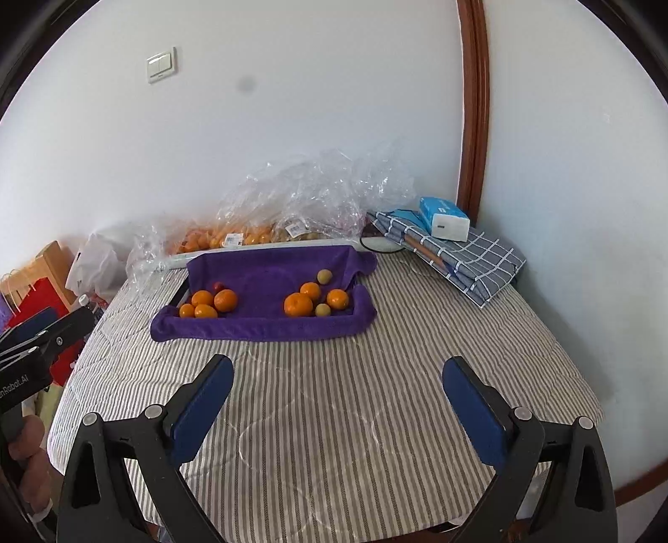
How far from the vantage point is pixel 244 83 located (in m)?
0.47

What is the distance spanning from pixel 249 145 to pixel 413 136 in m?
0.42

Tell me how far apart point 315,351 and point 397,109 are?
1.931 ft

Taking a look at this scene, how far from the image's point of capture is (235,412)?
264 millimetres

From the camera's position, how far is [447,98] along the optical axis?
1.741 ft

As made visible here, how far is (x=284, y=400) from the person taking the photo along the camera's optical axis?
0.28m

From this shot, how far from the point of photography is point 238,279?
0.49 m

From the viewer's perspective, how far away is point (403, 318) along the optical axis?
1.279 feet

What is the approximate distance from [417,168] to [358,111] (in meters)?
0.22

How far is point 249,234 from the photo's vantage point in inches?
23.16

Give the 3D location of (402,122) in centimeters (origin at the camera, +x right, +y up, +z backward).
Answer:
(17.3, 38.3, -56.8)

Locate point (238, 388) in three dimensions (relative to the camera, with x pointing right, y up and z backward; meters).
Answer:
(-0.123, -0.149, -0.293)

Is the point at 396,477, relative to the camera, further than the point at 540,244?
No

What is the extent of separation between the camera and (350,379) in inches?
11.98

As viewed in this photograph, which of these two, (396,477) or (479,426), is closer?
(479,426)

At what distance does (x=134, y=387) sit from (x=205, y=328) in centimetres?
15.7

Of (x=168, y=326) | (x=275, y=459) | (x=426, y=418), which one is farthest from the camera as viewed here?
(x=168, y=326)

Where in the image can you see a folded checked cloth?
[464, 255]

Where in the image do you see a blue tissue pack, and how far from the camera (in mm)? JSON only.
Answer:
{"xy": [445, 219], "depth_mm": 505}
